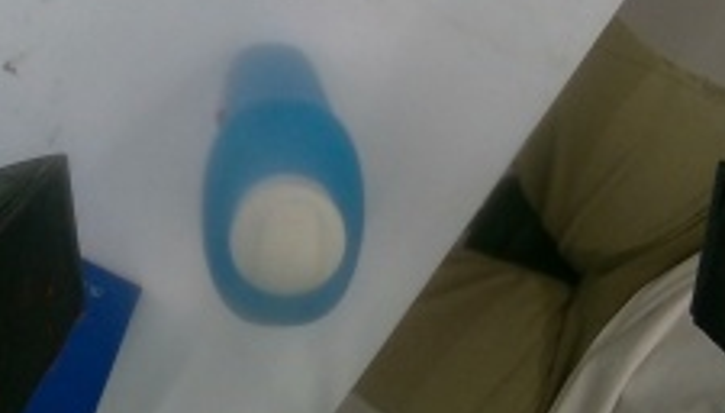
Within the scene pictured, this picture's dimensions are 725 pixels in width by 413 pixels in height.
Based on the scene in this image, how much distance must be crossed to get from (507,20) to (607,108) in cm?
19.4

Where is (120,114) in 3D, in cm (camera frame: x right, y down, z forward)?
(-13.1, -5.0, 36.9)

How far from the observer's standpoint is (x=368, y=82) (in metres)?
0.382

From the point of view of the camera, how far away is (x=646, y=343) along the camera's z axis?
20.43 inches

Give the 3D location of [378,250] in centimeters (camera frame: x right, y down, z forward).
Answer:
(0.9, 2.5, 41.8)

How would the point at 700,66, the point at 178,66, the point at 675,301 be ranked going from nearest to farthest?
the point at 178,66
the point at 675,301
the point at 700,66

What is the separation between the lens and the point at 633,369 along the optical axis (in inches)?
20.50

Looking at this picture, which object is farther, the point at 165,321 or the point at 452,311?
the point at 452,311

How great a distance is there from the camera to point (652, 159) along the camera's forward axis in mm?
545

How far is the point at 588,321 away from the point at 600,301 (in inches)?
0.73

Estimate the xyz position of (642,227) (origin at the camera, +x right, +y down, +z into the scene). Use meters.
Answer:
(0.217, 0.015, 0.562)

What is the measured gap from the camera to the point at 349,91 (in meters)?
0.382

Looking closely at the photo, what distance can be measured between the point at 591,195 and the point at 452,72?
232mm

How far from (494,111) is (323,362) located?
0.608 feet

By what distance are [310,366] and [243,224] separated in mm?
265

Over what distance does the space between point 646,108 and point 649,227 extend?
0.304 ft

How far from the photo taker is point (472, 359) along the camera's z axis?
59.1cm

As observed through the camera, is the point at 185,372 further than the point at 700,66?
No

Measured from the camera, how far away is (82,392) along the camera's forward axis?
31.0 cm

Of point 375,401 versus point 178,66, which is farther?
point 375,401

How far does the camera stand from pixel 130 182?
38.3cm

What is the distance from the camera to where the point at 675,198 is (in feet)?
1.800

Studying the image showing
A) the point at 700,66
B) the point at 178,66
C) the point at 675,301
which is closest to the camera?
the point at 178,66
